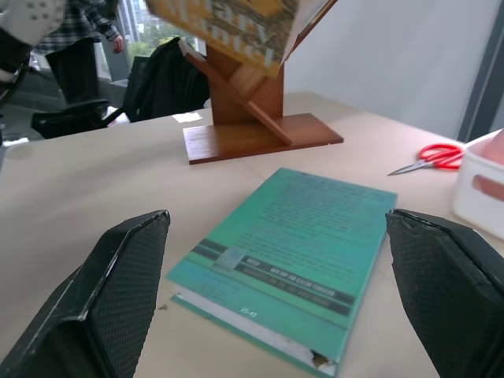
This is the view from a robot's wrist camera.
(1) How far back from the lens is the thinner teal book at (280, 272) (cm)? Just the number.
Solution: 26.0
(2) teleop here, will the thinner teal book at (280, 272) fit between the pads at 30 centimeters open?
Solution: Yes
